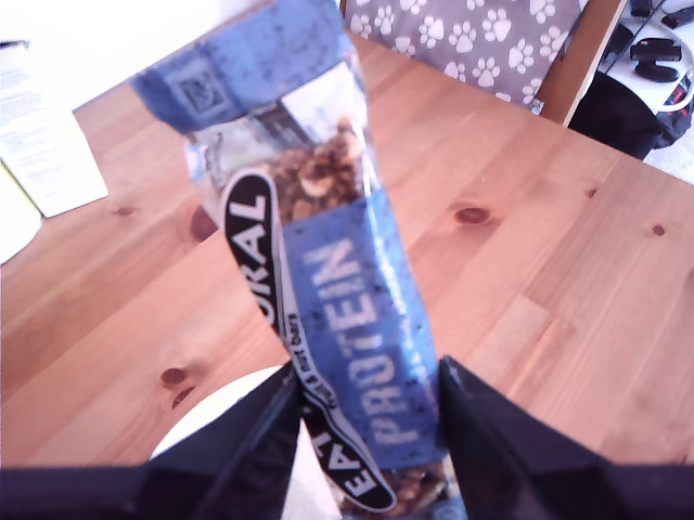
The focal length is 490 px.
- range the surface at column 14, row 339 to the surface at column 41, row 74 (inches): 7.7
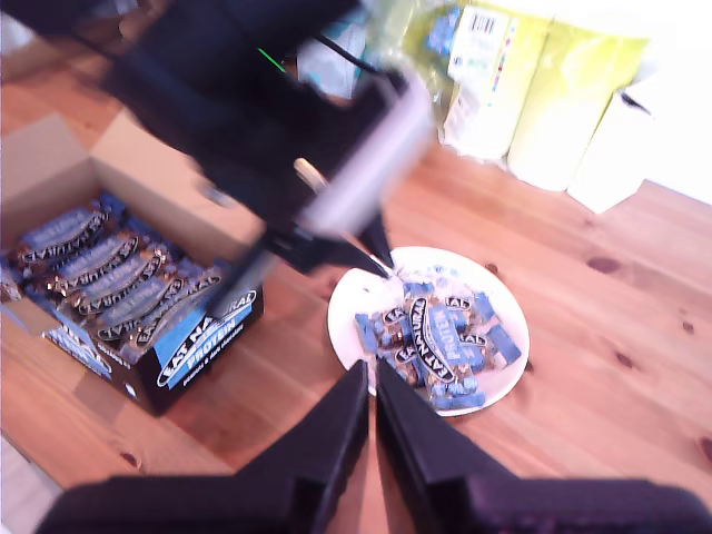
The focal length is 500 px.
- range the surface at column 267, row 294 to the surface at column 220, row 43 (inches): 14.2
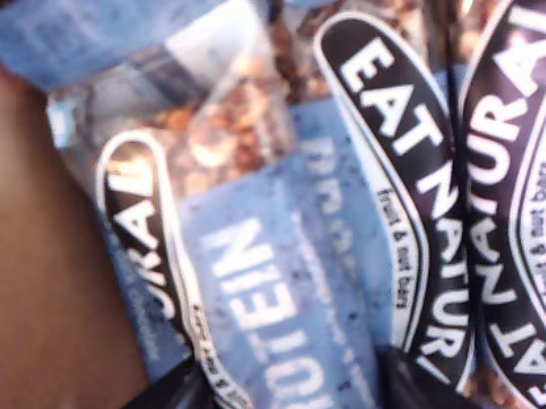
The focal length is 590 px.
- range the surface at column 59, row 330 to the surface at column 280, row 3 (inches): 3.0
